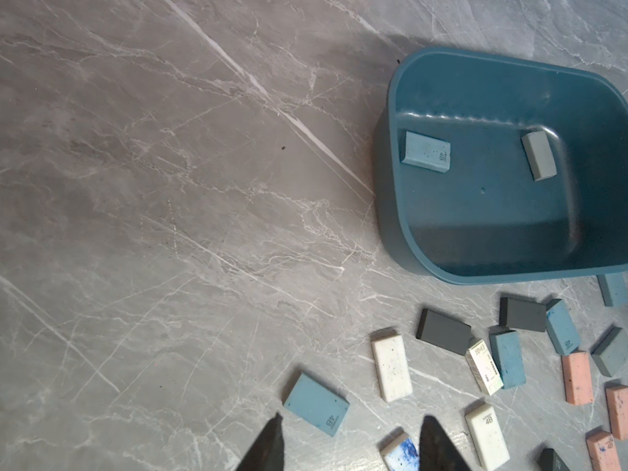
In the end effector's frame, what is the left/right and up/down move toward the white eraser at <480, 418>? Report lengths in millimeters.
You'd move 106mm right and 150mm down.
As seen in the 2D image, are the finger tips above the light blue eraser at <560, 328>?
No.
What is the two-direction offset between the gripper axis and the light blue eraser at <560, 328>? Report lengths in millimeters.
Shift 197mm right and 111mm down.
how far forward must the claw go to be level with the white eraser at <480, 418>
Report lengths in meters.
0.12m in the pointing direction.
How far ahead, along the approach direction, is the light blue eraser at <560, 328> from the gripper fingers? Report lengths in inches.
Still 7in.
